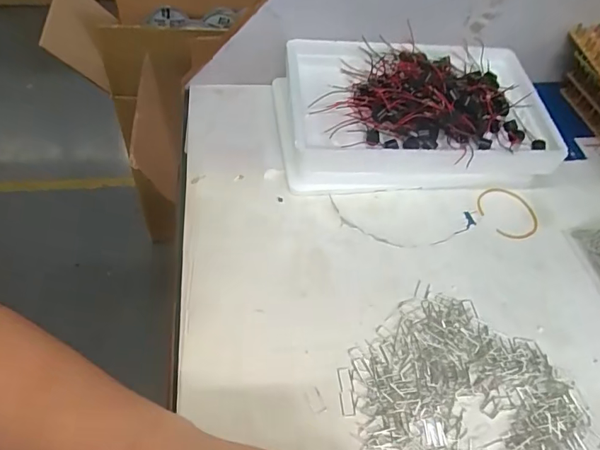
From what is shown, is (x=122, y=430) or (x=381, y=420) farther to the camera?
(x=381, y=420)

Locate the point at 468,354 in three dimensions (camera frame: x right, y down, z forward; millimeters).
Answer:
(117, 90, 324)

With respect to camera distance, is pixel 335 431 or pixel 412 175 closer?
pixel 335 431

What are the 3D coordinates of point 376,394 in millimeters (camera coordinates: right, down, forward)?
(50, 110, 303)

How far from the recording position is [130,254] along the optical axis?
126.2 centimetres

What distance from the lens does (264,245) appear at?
368 mm

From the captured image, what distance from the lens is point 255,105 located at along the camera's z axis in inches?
20.17

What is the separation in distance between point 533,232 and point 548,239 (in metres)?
0.01

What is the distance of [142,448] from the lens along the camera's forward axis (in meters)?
0.23

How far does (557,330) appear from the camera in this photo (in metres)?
0.35

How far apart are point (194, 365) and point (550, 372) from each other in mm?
243

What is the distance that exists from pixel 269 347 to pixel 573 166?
1.175 ft

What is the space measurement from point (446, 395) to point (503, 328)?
7.4 cm

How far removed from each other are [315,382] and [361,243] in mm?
123

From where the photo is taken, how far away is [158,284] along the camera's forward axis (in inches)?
49.24

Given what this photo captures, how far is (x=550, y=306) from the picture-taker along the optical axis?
1.178ft

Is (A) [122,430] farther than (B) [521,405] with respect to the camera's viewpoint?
No

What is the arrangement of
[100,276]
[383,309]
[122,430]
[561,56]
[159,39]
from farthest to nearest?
1. [100,276]
2. [159,39]
3. [561,56]
4. [383,309]
5. [122,430]

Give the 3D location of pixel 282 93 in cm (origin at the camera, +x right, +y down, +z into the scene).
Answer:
(-1.9, -14.2, 50.3)

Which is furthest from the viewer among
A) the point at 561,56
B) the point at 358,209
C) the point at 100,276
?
the point at 100,276

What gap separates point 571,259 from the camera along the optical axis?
0.39 metres

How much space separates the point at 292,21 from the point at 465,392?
1.149 ft

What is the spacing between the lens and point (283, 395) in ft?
0.98
